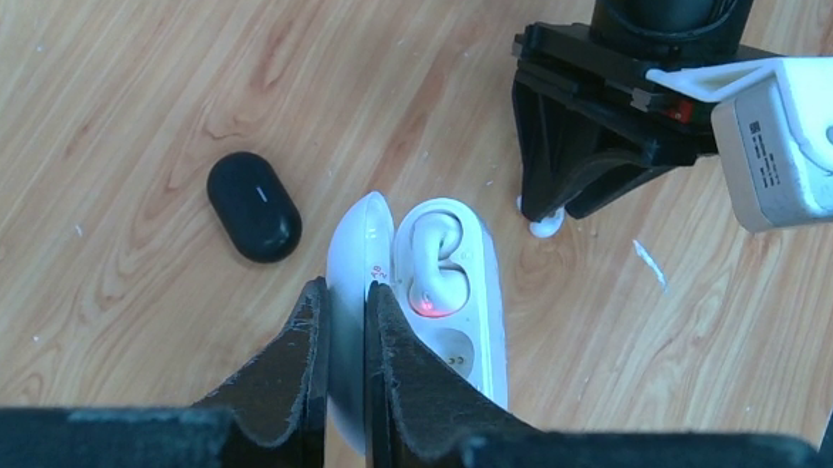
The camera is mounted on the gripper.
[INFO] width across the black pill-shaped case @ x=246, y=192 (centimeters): 4
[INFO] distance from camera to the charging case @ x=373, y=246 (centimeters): 15
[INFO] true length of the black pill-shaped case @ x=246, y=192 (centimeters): 6
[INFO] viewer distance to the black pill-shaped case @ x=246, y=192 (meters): 0.33
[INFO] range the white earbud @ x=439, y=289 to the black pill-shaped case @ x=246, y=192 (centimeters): 20
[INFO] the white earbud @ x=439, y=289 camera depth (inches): 6
